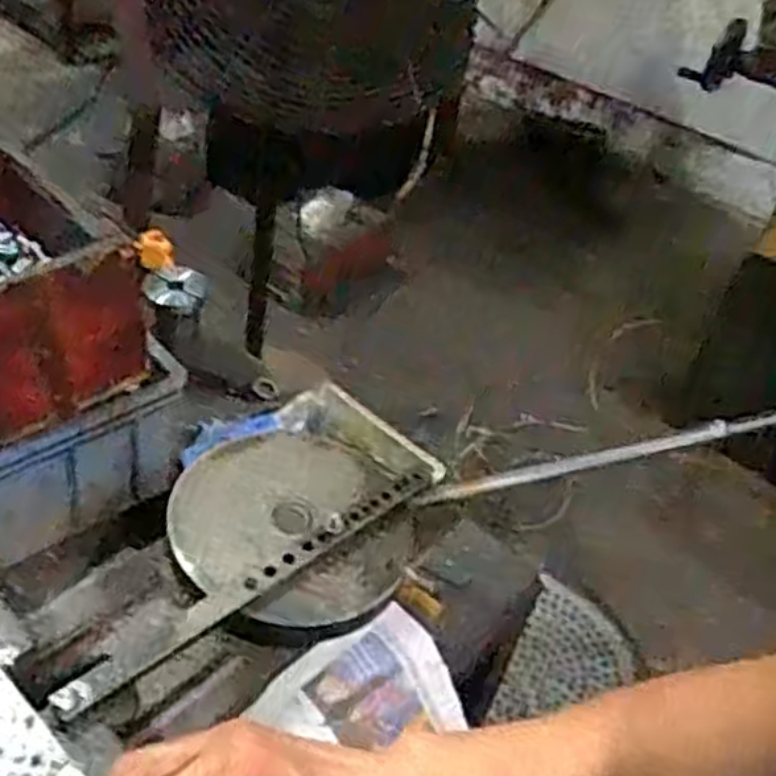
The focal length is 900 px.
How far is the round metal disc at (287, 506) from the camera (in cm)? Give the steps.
Endpoints: (166, 533), (413, 533)
True size ≈ 19.2 cm
Apparent size = 413 - 166 = 247 px
Distance from the camera = focal length × true size / apparent size = 900 × 19.2 / 247 = 70.0 cm
